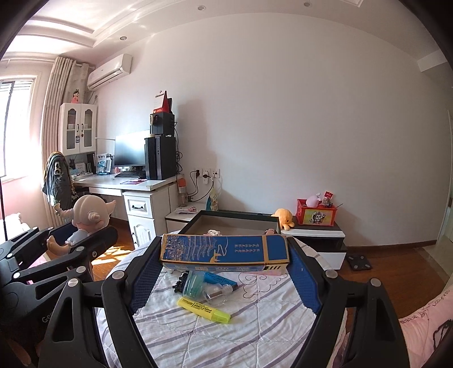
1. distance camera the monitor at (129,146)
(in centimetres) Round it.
approx. 161 cm
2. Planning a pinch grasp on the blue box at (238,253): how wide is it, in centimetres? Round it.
approx. 2 cm
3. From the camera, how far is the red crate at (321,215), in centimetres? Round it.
approx. 126 cm
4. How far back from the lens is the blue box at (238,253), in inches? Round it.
approx. 4 in
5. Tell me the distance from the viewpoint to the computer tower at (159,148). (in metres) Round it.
approx. 1.33 m
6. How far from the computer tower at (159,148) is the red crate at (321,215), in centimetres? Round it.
approx. 144 cm
